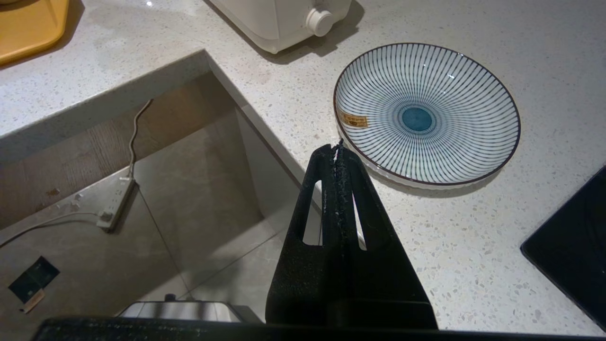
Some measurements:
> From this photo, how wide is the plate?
~18.3 centimetres.
